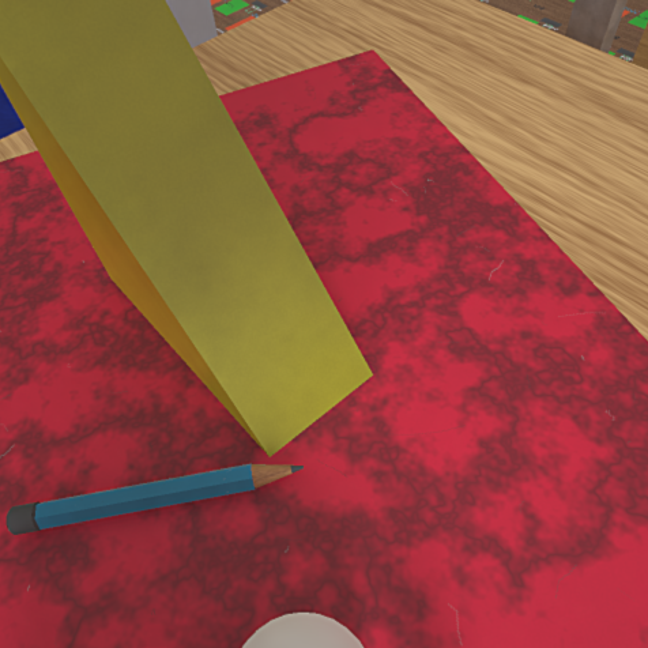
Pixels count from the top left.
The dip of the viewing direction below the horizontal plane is 52 deg.
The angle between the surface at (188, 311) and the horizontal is 49 deg.
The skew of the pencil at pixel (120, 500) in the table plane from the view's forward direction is 85 deg.
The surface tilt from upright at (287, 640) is 54 deg.
